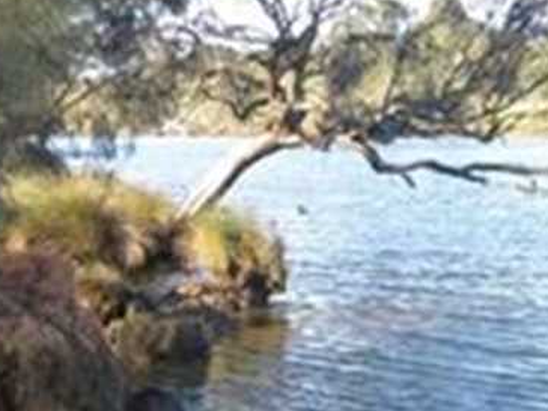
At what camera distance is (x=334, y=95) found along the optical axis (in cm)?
2539

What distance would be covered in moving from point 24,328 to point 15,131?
174 centimetres

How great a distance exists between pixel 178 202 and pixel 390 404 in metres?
9.67

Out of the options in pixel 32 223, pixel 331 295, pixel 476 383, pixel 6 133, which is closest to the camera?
pixel 6 133

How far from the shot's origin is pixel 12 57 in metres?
11.3

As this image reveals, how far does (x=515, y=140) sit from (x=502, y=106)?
4674 centimetres

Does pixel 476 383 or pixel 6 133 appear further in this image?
pixel 476 383

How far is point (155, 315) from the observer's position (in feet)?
65.2

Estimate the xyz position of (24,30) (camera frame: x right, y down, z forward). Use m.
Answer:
(-1.84, -1.29, 11.56)

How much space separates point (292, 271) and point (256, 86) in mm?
3712

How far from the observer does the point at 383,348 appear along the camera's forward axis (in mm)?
19053

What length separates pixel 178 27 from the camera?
80.9 ft

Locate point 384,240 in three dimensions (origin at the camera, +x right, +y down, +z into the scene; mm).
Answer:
(2356, 743, 33873)

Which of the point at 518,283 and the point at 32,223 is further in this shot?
the point at 518,283

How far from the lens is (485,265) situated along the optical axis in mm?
29010

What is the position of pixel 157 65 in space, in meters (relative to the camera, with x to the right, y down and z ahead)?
(-1.80, -2.17, 24.38)

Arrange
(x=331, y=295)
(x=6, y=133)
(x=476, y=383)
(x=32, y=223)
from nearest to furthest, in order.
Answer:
(x=6, y=133), (x=476, y=383), (x=32, y=223), (x=331, y=295)

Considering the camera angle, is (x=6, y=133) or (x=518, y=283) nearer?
(x=6, y=133)

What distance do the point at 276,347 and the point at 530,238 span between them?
15.8 meters

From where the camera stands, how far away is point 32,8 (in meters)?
11.6

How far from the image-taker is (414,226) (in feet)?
122

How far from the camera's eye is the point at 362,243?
3315cm

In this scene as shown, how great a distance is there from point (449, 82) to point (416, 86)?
1.77 feet
